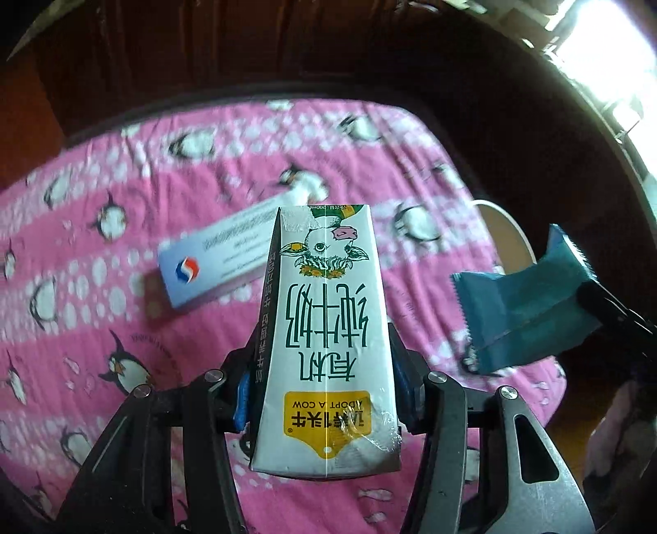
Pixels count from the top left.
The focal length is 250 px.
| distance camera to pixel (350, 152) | 250 mm |
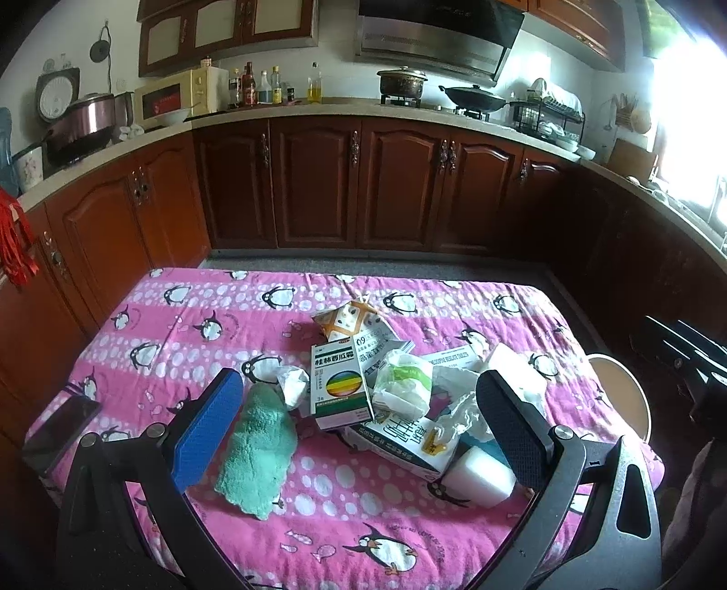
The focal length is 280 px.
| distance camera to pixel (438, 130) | 1039 mm |
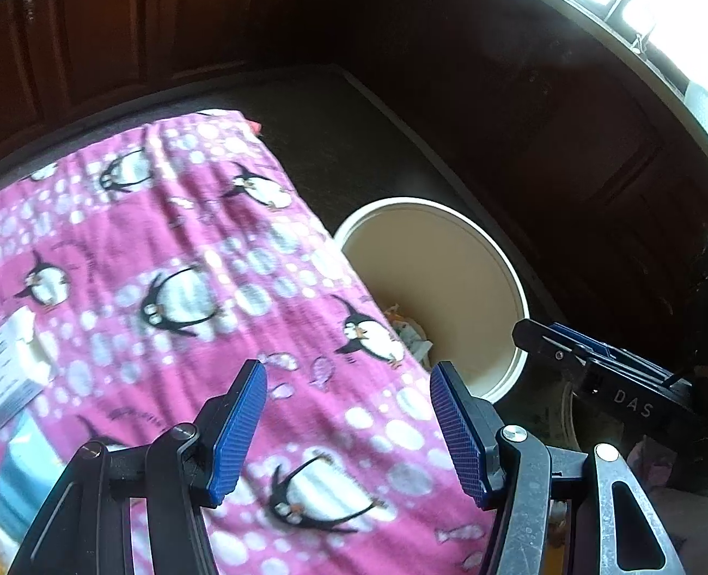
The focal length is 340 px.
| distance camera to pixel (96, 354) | 162 mm |
